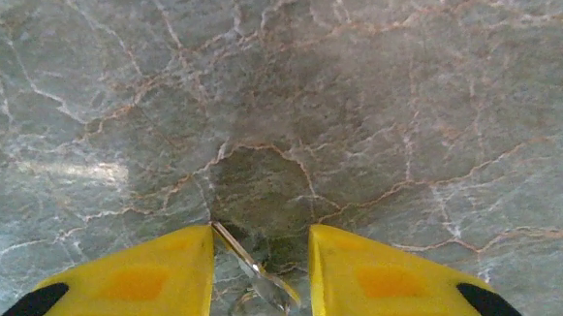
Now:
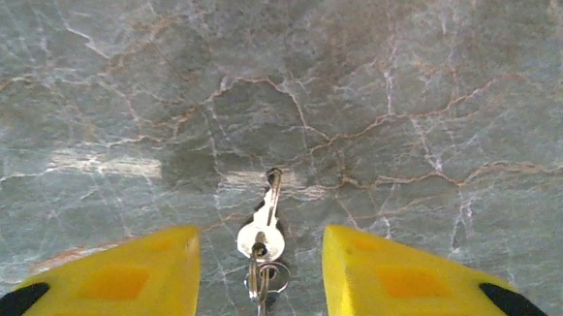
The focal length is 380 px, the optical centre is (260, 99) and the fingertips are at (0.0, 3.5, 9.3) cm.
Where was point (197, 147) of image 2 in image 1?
[190, 219]
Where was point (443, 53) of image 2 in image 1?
[469, 117]
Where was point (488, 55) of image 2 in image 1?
[518, 119]
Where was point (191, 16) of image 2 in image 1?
[184, 77]
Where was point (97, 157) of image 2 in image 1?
[73, 231]
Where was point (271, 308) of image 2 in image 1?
out of view
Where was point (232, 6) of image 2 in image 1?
[233, 66]
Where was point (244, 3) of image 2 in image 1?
[247, 62]
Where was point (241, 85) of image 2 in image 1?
[242, 153]
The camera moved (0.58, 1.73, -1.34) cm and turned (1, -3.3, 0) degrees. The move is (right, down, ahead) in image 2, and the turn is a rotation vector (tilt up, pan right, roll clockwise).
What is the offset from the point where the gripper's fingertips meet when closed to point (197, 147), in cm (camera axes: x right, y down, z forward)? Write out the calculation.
In image 1: (190, 219)
Lens distortion: small
With the camera's turn undone = (190, 219) rotated by (-1, 3.3, 0) degrees = (212, 225)
Shift in y = 225 − 147 = 78 px
Pixels from centre = 225 − 99 = 126 px
Depth = (focal length × move down − pixels from centre × move ahead) ÷ shift = (380 × 1.73 − 126 × (-1.34)) ÷ 78 = (657.4 − (-168.84)) ÷ 78 = 826.24 ÷ 78 = 10.6 cm
Right of the camera = (x − centre x) × depth ÷ focal length = (197 − 260) × 10.6 ÷ 380 = -1.8 cm
Down from the camera = (y − centre y) × depth ÷ focal length = (147 − 99) × 10.6 ÷ 380 = 1.3 cm
Offset = (right, down, depth) − fingertips = (-1.8, 1.3, 10.6) − (0.0, 3.5, 9.3) = (-1.8, -2.2, 1.3) cm
Between the fingers? no
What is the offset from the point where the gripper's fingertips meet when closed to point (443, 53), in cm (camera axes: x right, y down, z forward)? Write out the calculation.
In image 1: (469, 117)
Lens distortion: small
With the camera's turn undone = (469, 117) rotated by (-1, 3.3, 0) degrees = (499, 124)
Shift in y = 124 − 53 = 71 px
Pixels from centre = 124 − 99 = 25 px
Depth = (focal length × move down − pixels from centre × move ahead) ÷ shift = (380 × 1.73 − 25 × (-1.34)) ÷ 71 = (657.4 − (-33.5)) ÷ 71 = 690.9 ÷ 71 = 9.7 cm
Right of the camera = (x − centre x) × depth ÷ focal length = (443 − 260) × 9.7 ÷ 380 = 4.7 cm
Down from the camera = (y − centre y) × depth ÷ focal length = (53 − 99) × 9.7 ÷ 380 = -1.2 cm
Offset = (right, down, depth) − fingertips = (4.7, -1.2, 9.7) − (0.0, 3.5, 9.3) = (4.7, -4.7, 0.4) cm
Between the fingers? no
